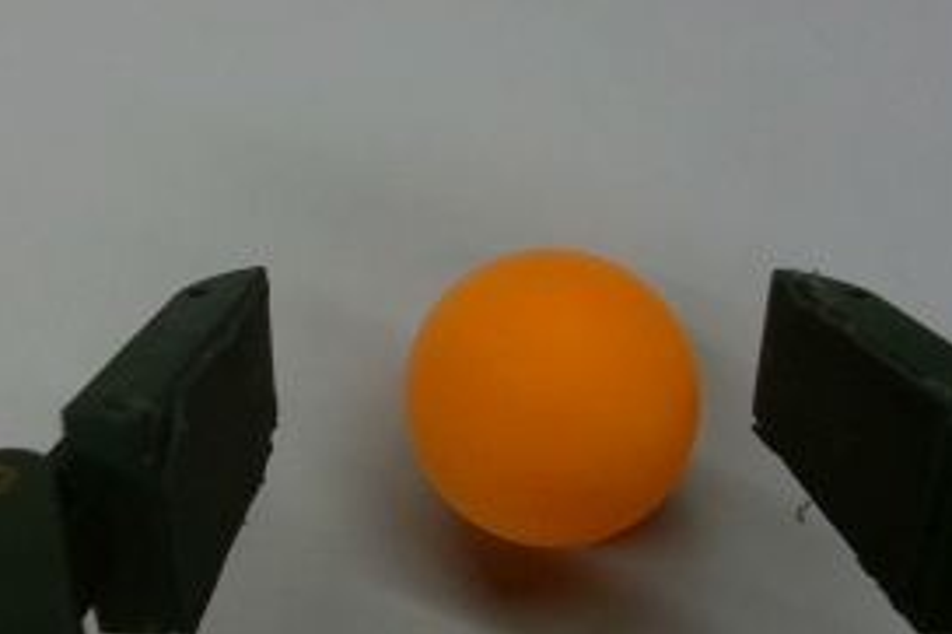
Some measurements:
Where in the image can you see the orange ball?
[554, 394]
